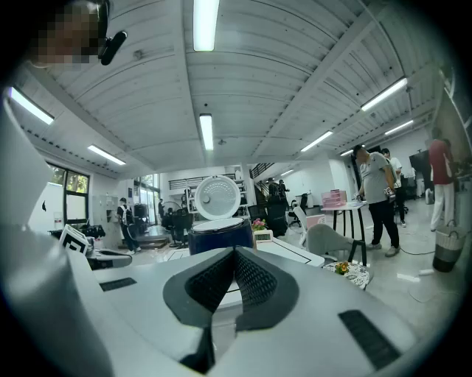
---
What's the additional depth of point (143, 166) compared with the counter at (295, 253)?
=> Point (143, 166) sits 260 centimetres further back.
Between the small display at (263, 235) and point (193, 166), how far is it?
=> Somewhere around 380 centimetres.
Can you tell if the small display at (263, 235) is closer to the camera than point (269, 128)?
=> Yes
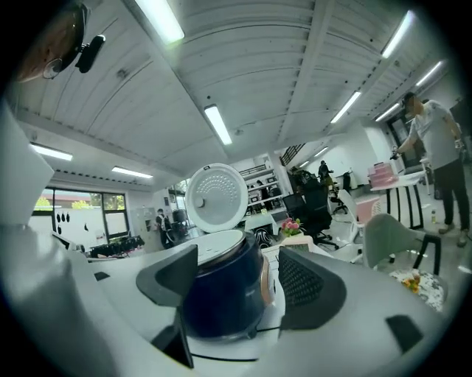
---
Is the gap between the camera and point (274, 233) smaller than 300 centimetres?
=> Yes
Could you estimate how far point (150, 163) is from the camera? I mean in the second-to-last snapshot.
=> It's roughly 318 centimetres from the lens.
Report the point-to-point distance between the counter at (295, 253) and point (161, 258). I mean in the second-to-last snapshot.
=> Roughly 293 centimetres in a straight line.
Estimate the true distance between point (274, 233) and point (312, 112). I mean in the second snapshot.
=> Around 334 centimetres, point to point.
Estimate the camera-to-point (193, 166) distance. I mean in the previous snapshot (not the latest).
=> It's about 385 centimetres away.
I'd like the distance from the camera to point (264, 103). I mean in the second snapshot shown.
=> The camera is 192 centimetres from point (264, 103).
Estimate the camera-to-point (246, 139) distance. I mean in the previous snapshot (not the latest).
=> Roughly 309 centimetres from the viewpoint.
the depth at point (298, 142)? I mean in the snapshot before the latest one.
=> Its depth is about 338 centimetres.
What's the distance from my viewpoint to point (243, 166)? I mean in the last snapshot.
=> Somewhere near 449 centimetres.
